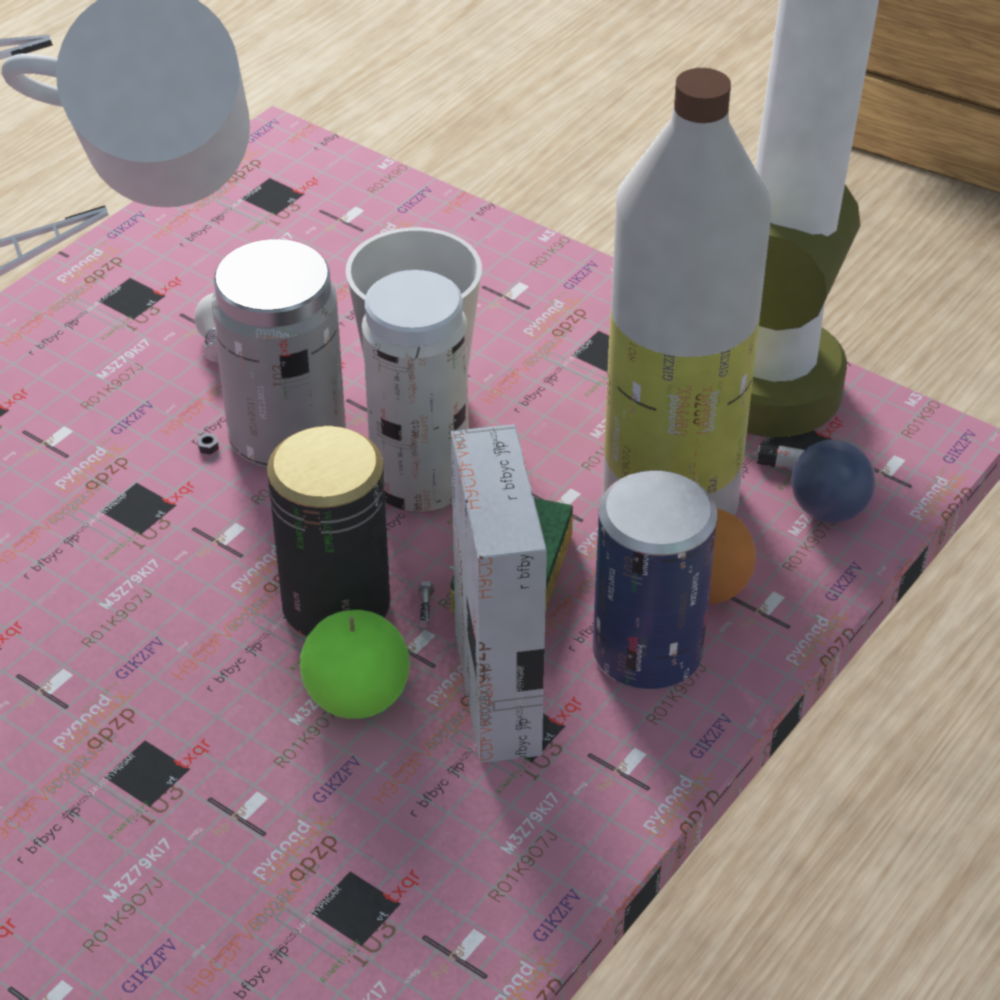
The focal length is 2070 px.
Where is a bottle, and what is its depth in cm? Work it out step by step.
Pixel: (686, 298)
Edge pixels: (612, 279), (761, 295)
Size in the image = √((761 - 612)² + (295 - 279)²) = 150 px
True size ≈ 8.6 cm
Depth = focal length · true size / size in the image = 2070 · 8.6 / 150 = 118.7 cm
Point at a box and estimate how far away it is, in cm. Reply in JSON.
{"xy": [499, 591], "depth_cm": 108.2}
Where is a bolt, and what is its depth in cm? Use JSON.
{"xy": [425, 602], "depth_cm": 125.8}
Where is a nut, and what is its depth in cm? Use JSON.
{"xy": [207, 443], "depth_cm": 137.1}
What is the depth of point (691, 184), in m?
1.132
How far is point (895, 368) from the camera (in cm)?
273.0
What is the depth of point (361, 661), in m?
1.165
